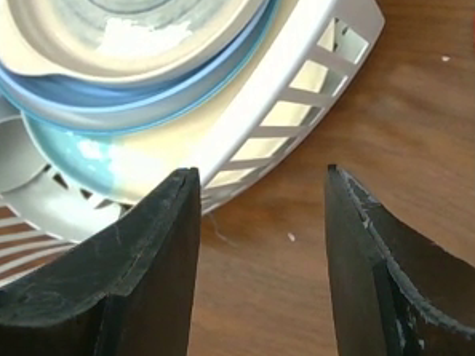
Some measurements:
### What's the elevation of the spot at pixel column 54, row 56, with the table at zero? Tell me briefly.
It's 83mm up.

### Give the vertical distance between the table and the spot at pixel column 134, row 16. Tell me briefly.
Its height is 71mm.

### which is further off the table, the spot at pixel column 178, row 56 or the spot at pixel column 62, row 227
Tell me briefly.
The spot at pixel column 178, row 56 is higher.

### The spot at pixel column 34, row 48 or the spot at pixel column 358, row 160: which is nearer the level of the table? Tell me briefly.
It's the spot at pixel column 358, row 160.

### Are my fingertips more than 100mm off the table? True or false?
true

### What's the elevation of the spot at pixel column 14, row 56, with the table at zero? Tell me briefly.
Its height is 93mm.

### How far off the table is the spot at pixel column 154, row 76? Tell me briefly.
It's 85mm up.

